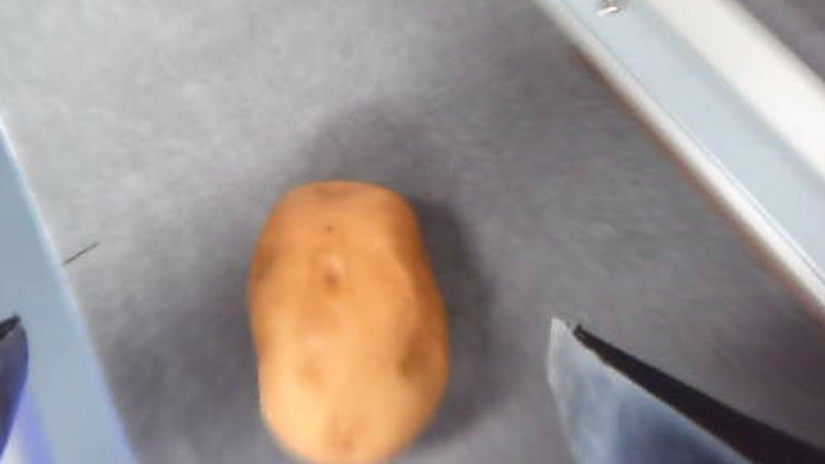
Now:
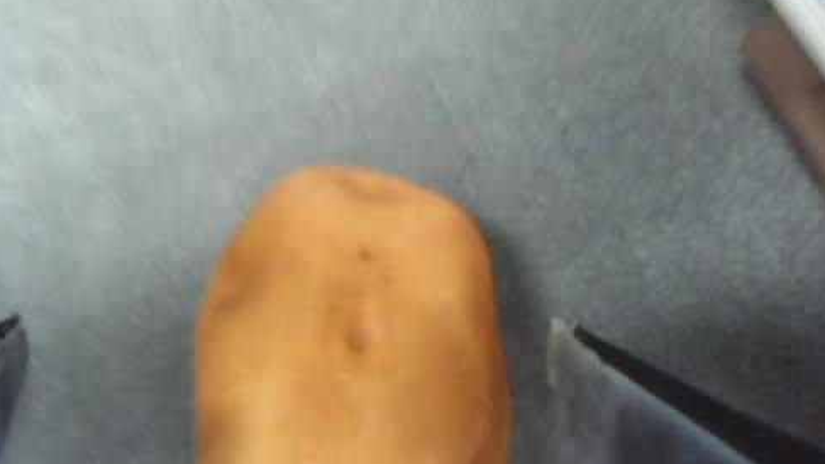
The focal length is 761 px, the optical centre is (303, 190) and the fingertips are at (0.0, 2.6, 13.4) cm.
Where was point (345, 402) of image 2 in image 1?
[329, 313]
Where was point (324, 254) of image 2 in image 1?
[306, 233]
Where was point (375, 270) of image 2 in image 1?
[335, 235]
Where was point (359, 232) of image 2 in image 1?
[325, 216]
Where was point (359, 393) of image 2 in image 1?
[336, 306]
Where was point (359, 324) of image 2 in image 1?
[330, 267]
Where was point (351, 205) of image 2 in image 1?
[321, 202]
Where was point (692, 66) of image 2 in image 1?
[554, 68]
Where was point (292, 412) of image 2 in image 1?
[300, 325]
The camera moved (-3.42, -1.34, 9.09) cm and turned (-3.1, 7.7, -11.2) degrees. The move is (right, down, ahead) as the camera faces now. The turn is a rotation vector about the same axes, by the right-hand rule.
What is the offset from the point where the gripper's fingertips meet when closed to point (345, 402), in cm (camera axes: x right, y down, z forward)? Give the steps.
Same point in image 1: (329, 313)
Lens distortion: small
Without the rotation = (329, 313) rotated by (3.1, -7.7, 11.2) degrees = (207, 265)
Disparity in x = 207 - 345 = -138 px
Pixels from centre = 207 - 303 = -96 px
Depth = (focal length * move right - pixels from centre * move ahead) / disparity = (761 * (-3.42) - (-96) * 9.09) / (-138) = (-2602.62 - (-872.64)) / (-138) = -1729.98 / (-138) = 12.5 cm
Right of the camera = (x - centre x) * depth / focal length = (345 - 303) * 12.5 / 761 = 0.7 cm
Down from the camera = (y - centre y) * depth / focal length = (402 - 190) * 12.5 / 761 = 3.5 cm
Offset = (right, down, depth) - fingertips = (0.7, 3.5, 12.5) - (0.0, 2.6, 13.4) = (0.7, 0.9, -0.9) cm
Is that point where the fingertips would close? yes
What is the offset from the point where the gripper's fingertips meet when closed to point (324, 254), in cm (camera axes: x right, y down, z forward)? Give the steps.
Same point in image 1: (306, 233)
Lens distortion: small
Without the rotation = (306, 233) rotated by (3.1, -7.7, 11.2) degrees = (199, 182)
Disparity in x = 199 - 324 = -125 px
Pixels from centre = 199 - 303 = -104 px
Depth = (focal length * move right - pixels from centre * move ahead) / disparity = (761 * (-3.42) - (-104) * 9.09) / (-125) = (-2602.62 - (-945.36)) / (-125) = -1657.26 / (-125) = 13.3 cm
Right of the camera = (x - centre x) * depth / focal length = (324 - 303) * 13.3 / 761 = 0.4 cm
Down from the camera = (y - centre y) * depth / focal length = (254 - 190) * 13.3 / 761 = 1.1 cm
Offset = (right, down, depth) - fingertips = (0.4, 1.1, 13.3) - (0.0, 2.6, 13.4) = (0.4, -1.5, -0.1) cm
Is that point where the fingertips would close? maybe
